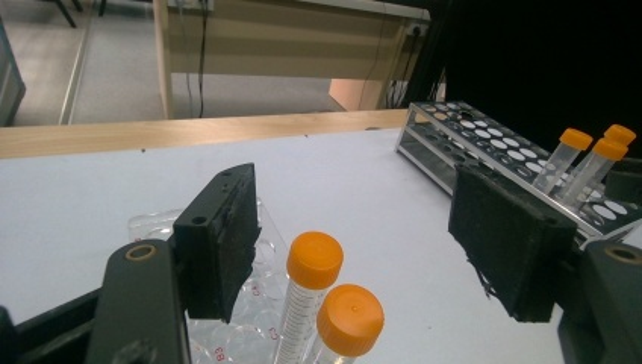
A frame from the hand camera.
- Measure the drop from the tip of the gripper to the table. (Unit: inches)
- 5.9 in
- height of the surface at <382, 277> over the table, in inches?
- 0.0 in
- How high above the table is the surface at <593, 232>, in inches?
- 2.8 in
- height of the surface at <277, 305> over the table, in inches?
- 2.7 in
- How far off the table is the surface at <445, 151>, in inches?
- 1.7 in
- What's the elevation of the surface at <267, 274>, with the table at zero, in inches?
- 2.7 in
